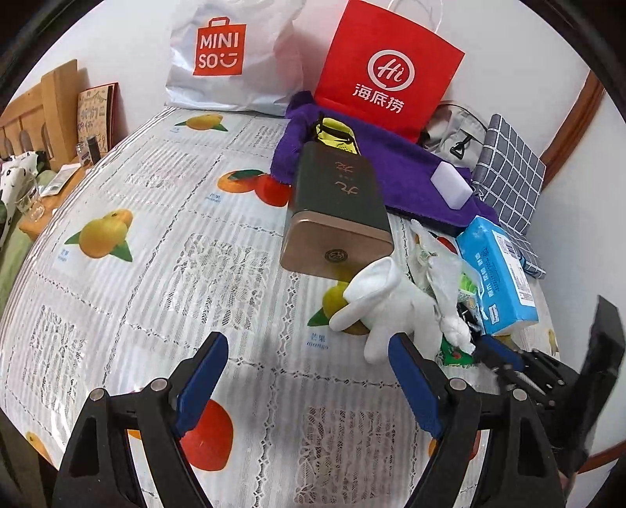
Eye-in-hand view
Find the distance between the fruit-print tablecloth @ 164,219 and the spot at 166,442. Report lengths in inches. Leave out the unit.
8.0

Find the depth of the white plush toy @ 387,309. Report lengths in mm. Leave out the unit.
185

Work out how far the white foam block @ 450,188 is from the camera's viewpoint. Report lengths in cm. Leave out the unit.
35.2

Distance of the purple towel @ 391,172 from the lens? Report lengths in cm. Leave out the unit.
35.2

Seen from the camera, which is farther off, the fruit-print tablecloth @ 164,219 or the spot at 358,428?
fruit-print tablecloth @ 164,219

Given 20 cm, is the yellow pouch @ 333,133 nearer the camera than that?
no

